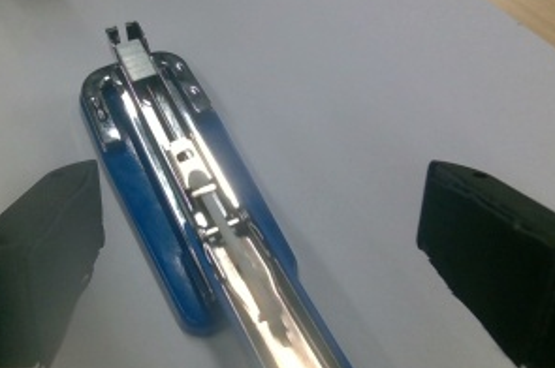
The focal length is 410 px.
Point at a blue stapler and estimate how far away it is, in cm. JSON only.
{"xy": [217, 248], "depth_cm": 13.5}
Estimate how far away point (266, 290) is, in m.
0.126
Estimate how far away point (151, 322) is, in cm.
15.1
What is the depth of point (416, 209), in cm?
18.0
